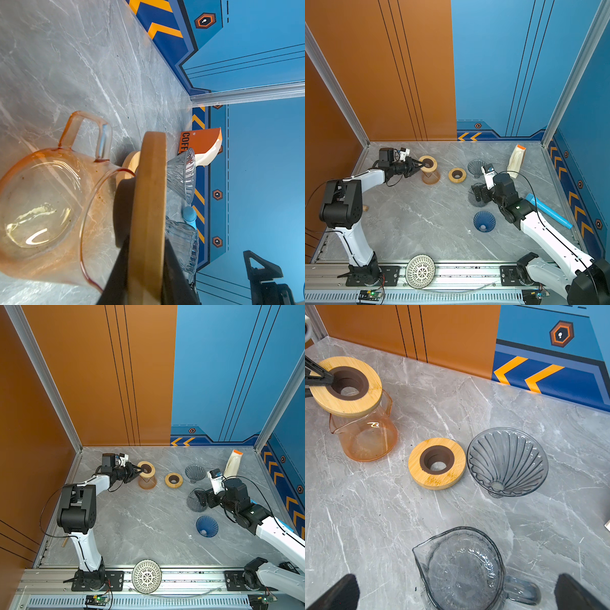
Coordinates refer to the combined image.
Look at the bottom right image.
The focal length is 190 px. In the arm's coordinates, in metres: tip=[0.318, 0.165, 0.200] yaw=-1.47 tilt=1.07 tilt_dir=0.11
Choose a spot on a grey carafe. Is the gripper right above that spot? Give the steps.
Grey carafe: at (460, 604)
Spot straight below the gripper: (460, 602)
Error right in the image ≈ 0.000 m
Error up in the image ≈ -0.002 m
Image right, in the arm's axes = (cos(yaw), sin(yaw)) = (cos(-1.47), sin(-1.47)) = (0.101, -0.995)
Image up, in the arm's axes = (-sin(yaw), cos(yaw)) = (0.995, 0.101)
Move = error right · image right + error up · image up = 0.000 · (0.101, -0.995) + (-0.002) · (0.995, 0.101) = (-0.002, 0.000) m
Target = tip + move = (0.318, 0.165) + (-0.002, 0.000) = (0.316, 0.165) m
Distance to move = √((-0.002)² + 0.000²) = 0.002 m
Lined up (within 0.02 m)? 0.002 < 0.02, so yes
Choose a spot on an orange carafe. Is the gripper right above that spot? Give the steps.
Orange carafe: at (365, 437)
Spot straight below the gripper: (460, 602)
Error right in the image ≈ -0.189 m
Error up in the image ≈ 0.270 m
Image right, in the arm's axes = (cos(yaw), sin(yaw)) = (cos(-1.47), sin(-1.47)) = (0.101, -0.995)
Image up, in the arm's axes = (-sin(yaw), cos(yaw)) = (0.995, 0.101)
Move = error right · image right + error up · image up = -0.189 · (0.101, -0.995) + 0.270 · (0.995, 0.101) = (0.250, 0.215) m
Target = tip + move = (0.318, 0.165) + (0.250, 0.215) = (0.568, 0.380) m
Distance to move = √(0.250² + 0.215²) = 0.330 m
Lined up (within 0.02 m)? 0.330 ≥ 0.02, so no
